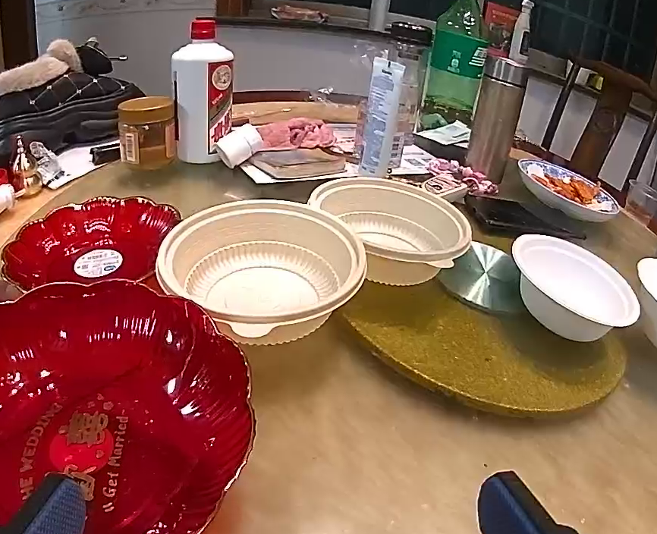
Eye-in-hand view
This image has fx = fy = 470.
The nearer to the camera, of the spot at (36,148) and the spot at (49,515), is the spot at (49,515).
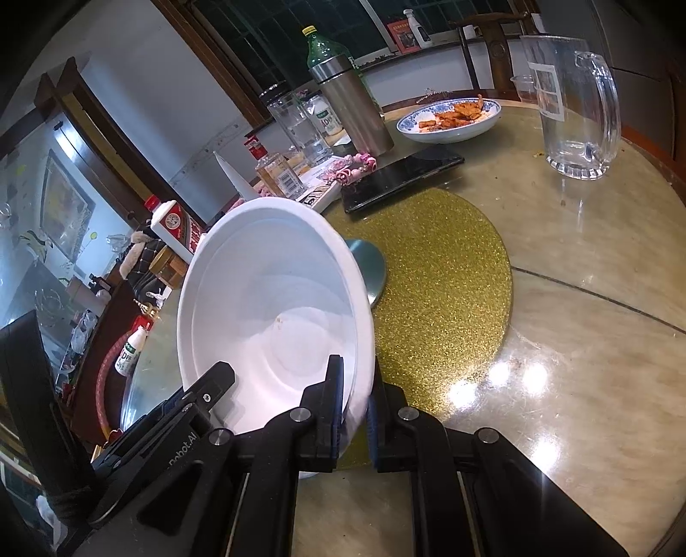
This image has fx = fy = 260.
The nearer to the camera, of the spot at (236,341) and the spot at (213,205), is the spot at (236,341).
